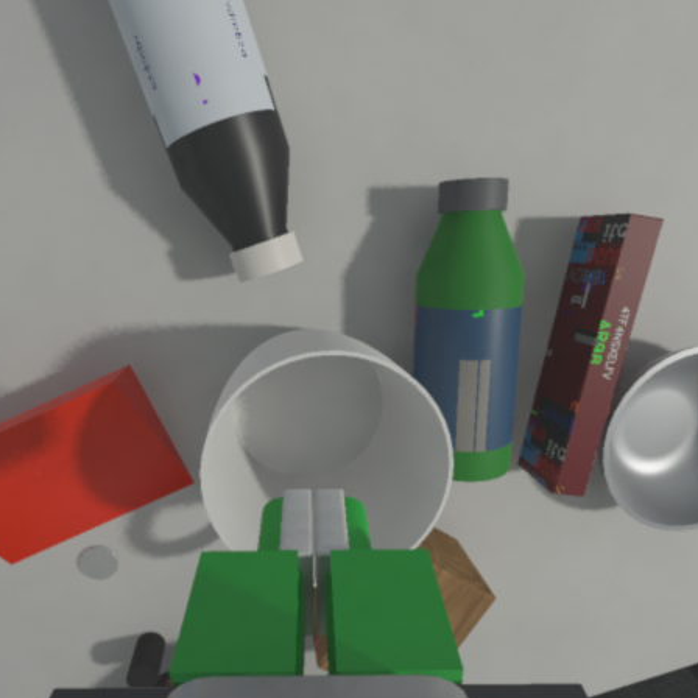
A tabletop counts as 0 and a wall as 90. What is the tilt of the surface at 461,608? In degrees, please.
0 degrees.

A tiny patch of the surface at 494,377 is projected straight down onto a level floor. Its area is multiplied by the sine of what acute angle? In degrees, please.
78 degrees.

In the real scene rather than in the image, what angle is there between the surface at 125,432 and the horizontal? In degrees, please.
25 degrees.

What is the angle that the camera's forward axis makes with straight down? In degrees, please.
15 degrees.

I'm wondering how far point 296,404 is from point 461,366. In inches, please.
3 inches.

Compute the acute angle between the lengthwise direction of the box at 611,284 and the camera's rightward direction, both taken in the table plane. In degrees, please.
81 degrees.

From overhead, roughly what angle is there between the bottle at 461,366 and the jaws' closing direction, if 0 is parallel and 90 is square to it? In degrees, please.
90 degrees.

